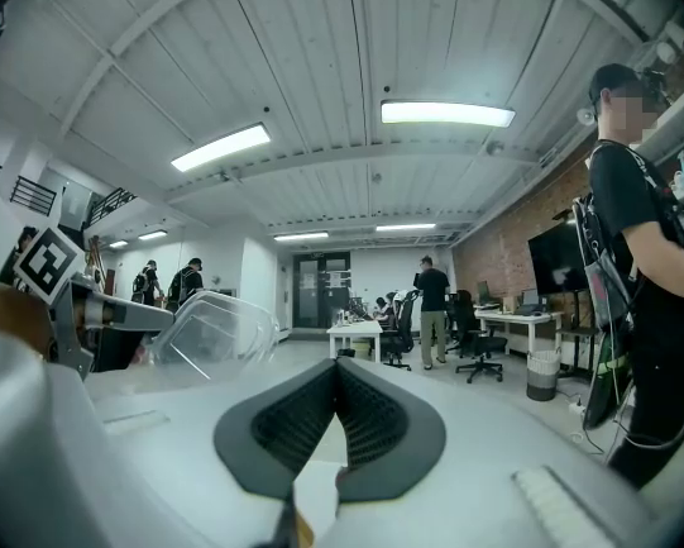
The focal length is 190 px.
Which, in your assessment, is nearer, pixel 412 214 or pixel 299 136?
pixel 299 136

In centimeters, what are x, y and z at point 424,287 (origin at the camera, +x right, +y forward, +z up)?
(121.0, 269.6, -21.1)

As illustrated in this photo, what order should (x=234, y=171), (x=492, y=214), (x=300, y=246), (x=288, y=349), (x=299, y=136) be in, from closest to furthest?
(x=299, y=136)
(x=234, y=171)
(x=492, y=214)
(x=288, y=349)
(x=300, y=246)

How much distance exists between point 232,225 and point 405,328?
3.708 meters

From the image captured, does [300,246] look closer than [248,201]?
No

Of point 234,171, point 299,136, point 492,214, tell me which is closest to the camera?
point 299,136

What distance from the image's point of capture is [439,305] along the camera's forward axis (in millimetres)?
2631

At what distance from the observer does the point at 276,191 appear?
2865 mm

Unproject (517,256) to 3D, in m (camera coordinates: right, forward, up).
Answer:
(2.891, 2.495, 0.259)

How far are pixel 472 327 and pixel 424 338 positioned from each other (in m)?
0.705

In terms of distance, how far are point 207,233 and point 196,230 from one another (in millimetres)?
421

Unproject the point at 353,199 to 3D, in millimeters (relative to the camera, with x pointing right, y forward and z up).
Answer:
(203, 3212, 1312)

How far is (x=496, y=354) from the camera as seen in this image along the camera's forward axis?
259.6cm

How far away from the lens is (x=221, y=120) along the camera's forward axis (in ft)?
4.725

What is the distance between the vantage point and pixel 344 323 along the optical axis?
2.611 metres

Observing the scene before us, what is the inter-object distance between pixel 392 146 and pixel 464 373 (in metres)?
3.035

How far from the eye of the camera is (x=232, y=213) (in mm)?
3420

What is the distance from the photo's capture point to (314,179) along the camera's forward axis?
2.624 meters

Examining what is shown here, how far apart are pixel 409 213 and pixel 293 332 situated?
4144 mm

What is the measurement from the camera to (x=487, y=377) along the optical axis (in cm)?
189.7

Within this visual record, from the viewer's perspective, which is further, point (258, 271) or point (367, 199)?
point (258, 271)

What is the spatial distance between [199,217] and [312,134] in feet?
10.520

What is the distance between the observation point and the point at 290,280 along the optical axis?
521.6cm
